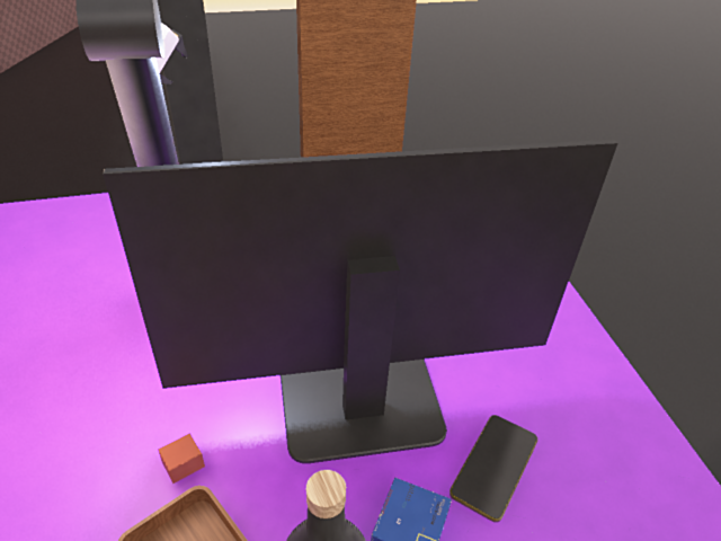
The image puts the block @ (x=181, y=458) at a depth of 0.77 m.
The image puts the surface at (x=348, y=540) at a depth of 0.51 m.
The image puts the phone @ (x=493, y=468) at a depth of 0.81 m.
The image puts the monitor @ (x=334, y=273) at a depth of 0.70 m.
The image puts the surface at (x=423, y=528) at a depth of 0.72 m.
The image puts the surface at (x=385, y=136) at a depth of 2.78 m.
